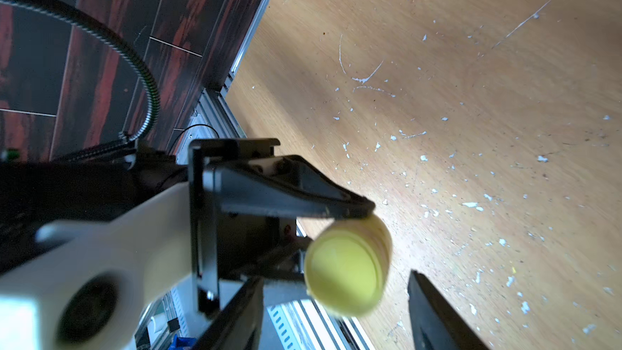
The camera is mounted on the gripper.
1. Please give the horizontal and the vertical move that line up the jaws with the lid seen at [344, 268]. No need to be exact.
0.01 metres to the right, 0.01 metres up.
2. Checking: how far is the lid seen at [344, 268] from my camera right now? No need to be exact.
0.09 metres.
